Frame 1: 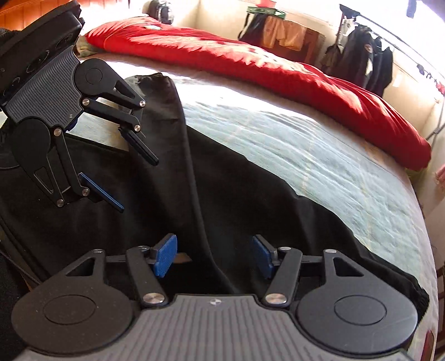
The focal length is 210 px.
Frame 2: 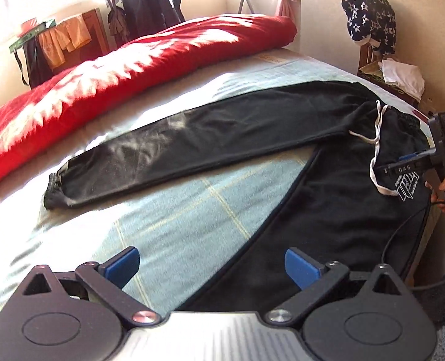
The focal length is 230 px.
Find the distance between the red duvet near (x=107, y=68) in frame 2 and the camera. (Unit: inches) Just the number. 25.1
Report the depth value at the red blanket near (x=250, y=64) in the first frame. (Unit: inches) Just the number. 24.6
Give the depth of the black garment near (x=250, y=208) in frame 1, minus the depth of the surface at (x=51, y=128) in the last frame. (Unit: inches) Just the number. -9.3
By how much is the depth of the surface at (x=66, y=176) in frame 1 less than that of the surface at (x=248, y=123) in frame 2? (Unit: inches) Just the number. 13.1
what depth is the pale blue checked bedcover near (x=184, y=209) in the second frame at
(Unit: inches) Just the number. 13.6
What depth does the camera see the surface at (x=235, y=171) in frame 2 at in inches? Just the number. 15.3
